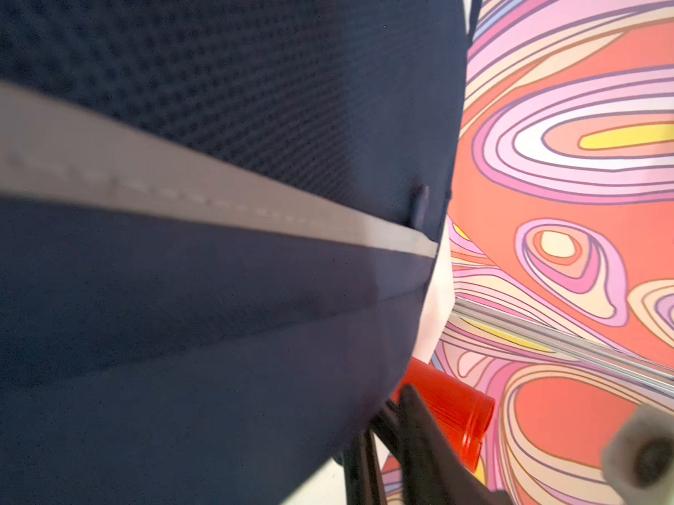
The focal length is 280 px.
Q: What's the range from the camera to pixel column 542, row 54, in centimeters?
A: Close to 36 cm.
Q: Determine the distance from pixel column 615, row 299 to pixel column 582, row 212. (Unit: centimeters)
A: Somewhere around 20 cm.
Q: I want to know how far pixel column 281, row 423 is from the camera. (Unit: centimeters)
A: Pixel column 281, row 423 sits about 8 cm away.
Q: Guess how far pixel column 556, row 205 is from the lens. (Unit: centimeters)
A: Close to 49 cm.
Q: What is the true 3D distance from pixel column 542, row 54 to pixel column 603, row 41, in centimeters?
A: About 6 cm apart.
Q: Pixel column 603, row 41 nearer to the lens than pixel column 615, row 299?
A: yes
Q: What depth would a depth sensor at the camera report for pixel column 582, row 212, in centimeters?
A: The camera is 47 cm from pixel column 582, row 212.
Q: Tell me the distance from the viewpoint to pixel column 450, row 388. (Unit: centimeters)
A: 45 cm.
